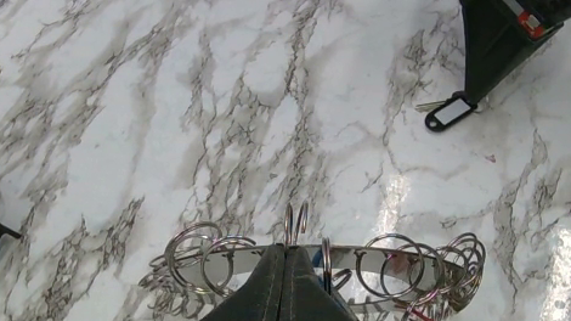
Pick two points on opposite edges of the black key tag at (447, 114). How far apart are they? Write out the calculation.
True size ≈ 4.2 cm
Edges: (429, 128), (467, 100)
Apparent size = √((467 − 429)² + (128 − 100)²) = 47 px
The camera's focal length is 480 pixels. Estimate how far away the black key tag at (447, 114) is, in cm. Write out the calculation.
Depth = focal length × true size / apparent size = 480 × 4.2 / 47 = 42.9 cm
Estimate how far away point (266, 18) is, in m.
0.497
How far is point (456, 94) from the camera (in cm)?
41.9
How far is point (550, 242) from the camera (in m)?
0.356
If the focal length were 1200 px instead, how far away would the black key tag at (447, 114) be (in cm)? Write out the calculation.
Depth = focal length × true size / apparent size = 1200 × 4.2 / 47 = 107.2 cm
